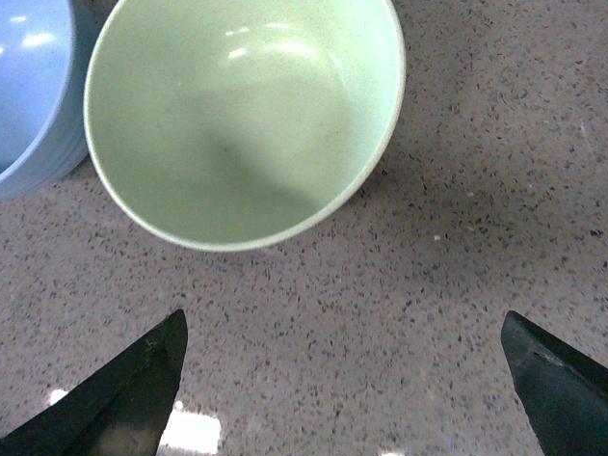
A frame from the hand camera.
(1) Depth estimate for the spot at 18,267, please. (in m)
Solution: Depth: 0.234 meters.
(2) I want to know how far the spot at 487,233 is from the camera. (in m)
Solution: Estimated at 0.178 meters.
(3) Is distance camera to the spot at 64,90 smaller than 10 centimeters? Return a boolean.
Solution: false
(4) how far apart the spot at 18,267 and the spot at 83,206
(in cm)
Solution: The distance is about 5.8 centimeters.
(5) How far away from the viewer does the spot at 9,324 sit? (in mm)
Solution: It's 231 millimeters away.
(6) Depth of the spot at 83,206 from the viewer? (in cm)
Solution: I'd estimate 22.8 centimeters.
